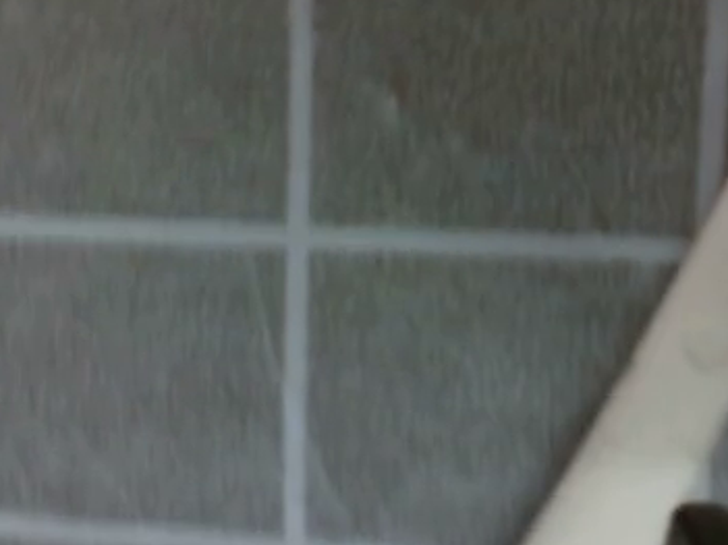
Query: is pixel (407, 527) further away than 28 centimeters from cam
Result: no
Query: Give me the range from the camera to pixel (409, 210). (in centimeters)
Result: 16.2 centimeters
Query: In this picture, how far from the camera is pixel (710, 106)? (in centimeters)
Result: 15.5 centimeters
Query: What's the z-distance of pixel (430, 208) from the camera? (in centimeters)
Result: 16.2 centimeters
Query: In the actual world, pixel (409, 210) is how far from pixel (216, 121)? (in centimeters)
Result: 2.7 centimeters
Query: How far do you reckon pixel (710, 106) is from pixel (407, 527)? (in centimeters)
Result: 6.7 centimeters
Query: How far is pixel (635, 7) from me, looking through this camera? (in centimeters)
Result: 15.5 centimeters
